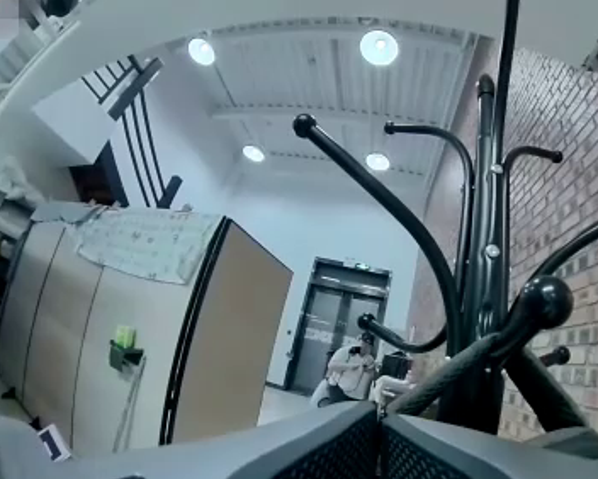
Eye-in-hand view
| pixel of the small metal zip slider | No small metal zip slider in this image. |
| depth reading for point (558, 315) | 0.06 meters. |
| which farther point (216, 228) or point (240, 143) | Point (240, 143). |
| range to the knobbed hook at (542, 301) | 0.07 meters. |
